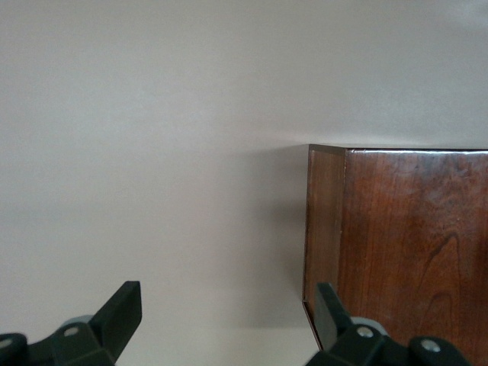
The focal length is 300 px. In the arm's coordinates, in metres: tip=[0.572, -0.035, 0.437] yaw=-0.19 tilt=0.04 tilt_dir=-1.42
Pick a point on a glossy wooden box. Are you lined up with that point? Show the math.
Glossy wooden box: at (397, 217)
Going straight down, the gripper lands at: (238, 188)
Gap right in the picture ≈ 0.219 m
Gap up in the picture ≈ -0.016 m
Picture right, in the arm's axes = (cos(yaw), sin(yaw)) = (cos(-0.19), sin(-0.19)) = (0.982, -0.189)
Picture up, in the arm's axes = (-sin(yaw), cos(yaw)) = (0.189, 0.982)
Move = gap right * picture right + gap up * picture up = 0.219 * (0.982, -0.189) + (-0.016) * (0.189, 0.982) = (0.212, -0.057) m
Goal = tip + move = (0.572, -0.035) + (0.212, -0.057) = (0.784, -0.092) m
Length of the move = sqrt(0.212^2 + (-0.057)^2) = 0.220 m
Lined up (within 0.02 m)? 0.220 >= 0.02, so no
